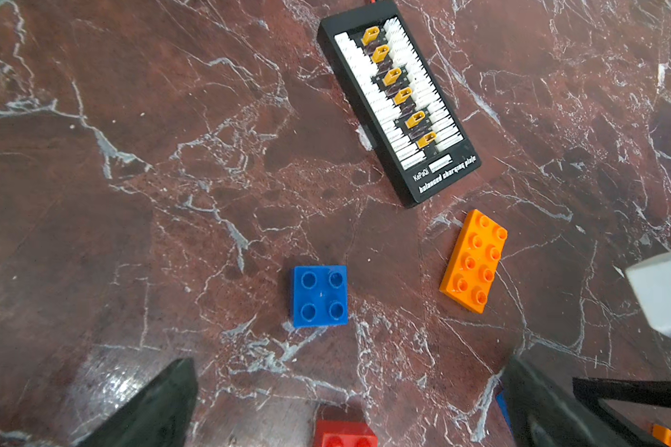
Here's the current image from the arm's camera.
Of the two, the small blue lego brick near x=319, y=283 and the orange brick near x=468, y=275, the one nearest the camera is the small blue lego brick.
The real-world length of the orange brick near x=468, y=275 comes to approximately 63 millimeters.
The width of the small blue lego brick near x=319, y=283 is 32 millimeters.
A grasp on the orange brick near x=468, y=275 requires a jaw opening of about 36 millimeters.
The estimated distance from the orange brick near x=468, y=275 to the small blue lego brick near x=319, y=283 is 110 millimeters.
